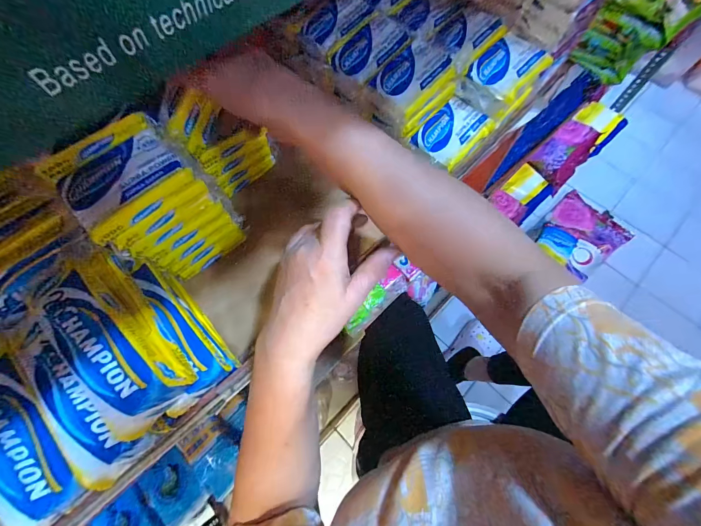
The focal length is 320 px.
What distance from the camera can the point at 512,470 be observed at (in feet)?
0.744

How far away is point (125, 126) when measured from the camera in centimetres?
25.3

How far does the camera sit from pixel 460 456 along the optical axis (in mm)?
265

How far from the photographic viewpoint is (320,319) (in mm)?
250

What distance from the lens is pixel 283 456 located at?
279mm

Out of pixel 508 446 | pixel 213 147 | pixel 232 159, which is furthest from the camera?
pixel 232 159

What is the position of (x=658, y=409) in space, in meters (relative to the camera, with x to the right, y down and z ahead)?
(0.147, 0.070, 0.152)

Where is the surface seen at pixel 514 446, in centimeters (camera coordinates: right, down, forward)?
(12.6, 14.0, 24.2)

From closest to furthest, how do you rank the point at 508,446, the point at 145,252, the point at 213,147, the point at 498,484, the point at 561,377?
1. the point at 561,377
2. the point at 498,484
3. the point at 508,446
4. the point at 145,252
5. the point at 213,147

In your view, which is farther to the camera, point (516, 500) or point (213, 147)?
point (213, 147)

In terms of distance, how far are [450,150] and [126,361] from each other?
13.95 inches

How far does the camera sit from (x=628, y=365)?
0.551ft

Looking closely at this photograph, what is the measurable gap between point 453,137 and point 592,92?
0.722 meters

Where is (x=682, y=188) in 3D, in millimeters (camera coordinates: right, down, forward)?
(1270, -283, 1214)

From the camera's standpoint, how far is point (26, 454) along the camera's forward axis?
0.227m

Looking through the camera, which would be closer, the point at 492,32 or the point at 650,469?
the point at 650,469

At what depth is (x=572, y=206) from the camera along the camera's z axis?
1141 millimetres

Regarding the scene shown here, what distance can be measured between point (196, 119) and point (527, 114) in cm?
41.2

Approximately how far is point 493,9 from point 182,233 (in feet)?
1.377

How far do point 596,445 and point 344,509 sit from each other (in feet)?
0.698

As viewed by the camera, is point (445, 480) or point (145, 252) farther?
point (145, 252)

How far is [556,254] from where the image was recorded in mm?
1055

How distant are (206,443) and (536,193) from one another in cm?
111.8
